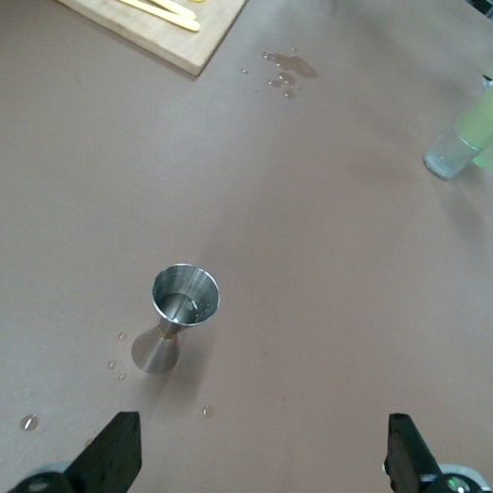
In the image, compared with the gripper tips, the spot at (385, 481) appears lower.
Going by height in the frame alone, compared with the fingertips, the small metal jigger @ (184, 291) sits higher.
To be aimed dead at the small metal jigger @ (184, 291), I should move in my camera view up.
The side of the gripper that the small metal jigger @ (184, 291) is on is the left.
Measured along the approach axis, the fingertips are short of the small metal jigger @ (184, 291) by 14.9 centimetres.
